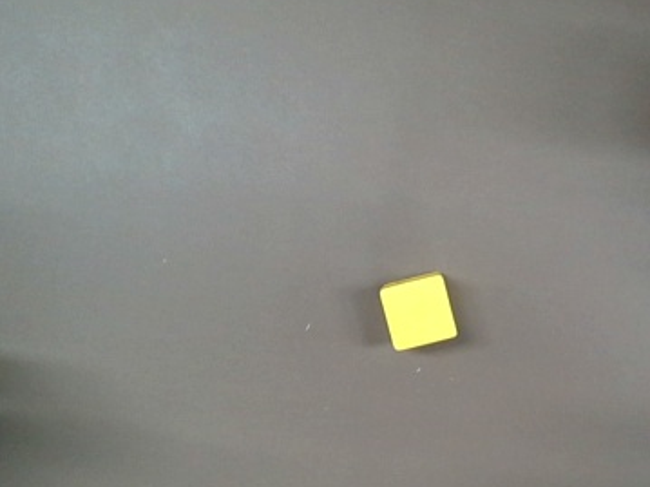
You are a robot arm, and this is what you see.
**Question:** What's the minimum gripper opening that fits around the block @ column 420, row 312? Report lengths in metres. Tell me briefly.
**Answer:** Edge to edge, the block @ column 420, row 312 spans 0.052 metres.

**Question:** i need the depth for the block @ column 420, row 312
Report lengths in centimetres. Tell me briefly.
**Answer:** Looking through the camera, the block @ column 420, row 312 is about 53.5 centimetres away.

